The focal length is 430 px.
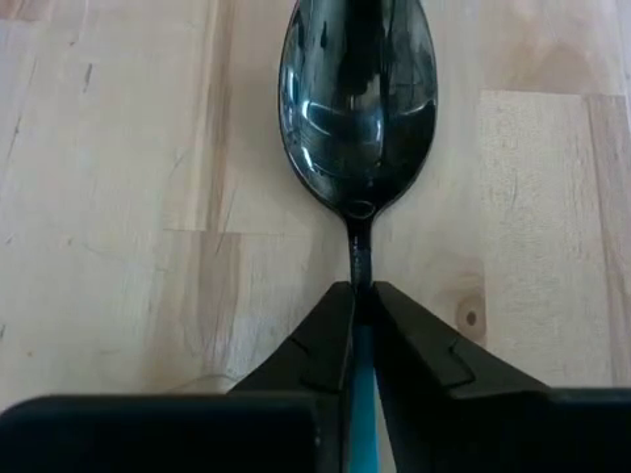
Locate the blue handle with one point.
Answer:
(362, 381)

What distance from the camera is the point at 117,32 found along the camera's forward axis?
120 millimetres

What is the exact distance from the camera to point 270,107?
0.114 metres

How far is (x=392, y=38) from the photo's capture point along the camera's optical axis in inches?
3.86

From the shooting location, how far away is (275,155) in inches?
4.37

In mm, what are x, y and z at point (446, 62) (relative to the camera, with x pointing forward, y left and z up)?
(115, -36, 47)

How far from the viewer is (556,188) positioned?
107 millimetres

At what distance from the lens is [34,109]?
0.382 ft

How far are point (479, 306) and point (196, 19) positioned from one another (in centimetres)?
10.8

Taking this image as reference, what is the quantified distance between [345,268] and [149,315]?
0.159ft

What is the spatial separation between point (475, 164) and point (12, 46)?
131 mm

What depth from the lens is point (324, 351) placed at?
7.2cm

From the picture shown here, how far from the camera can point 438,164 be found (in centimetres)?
10.9

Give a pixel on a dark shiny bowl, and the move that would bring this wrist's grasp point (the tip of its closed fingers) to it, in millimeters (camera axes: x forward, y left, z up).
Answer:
(358, 107), offset (-9, 4, 48)

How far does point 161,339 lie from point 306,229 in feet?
0.143

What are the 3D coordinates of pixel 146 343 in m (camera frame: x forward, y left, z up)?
(0.103, 0.040, -0.025)
